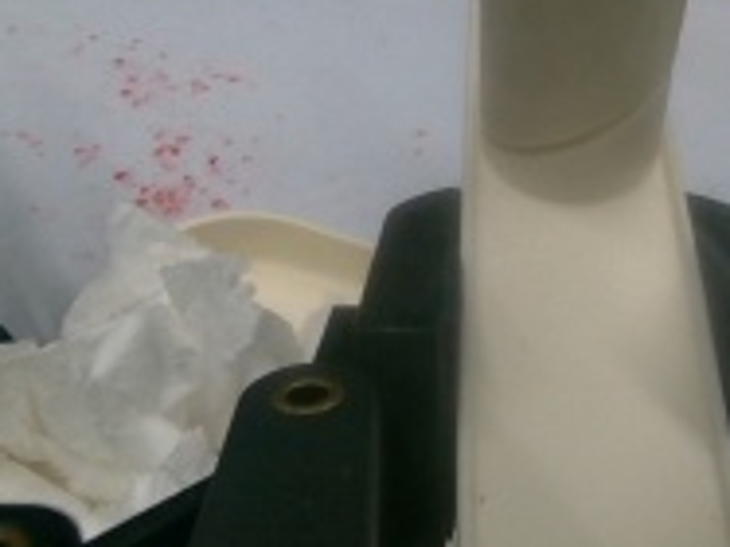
depth at the spot at pixel (482, 103):
4.1in
nearer item, the spot at pixel (614, 287) vs the spot at pixel (685, 119):
the spot at pixel (614, 287)
the spot at pixel (560, 455) → the spot at pixel (513, 201) length:
1.3in
depth at the spot at pixel (279, 494):
2.5in
the spot at pixel (560, 455) depth (from camera):
3.1in
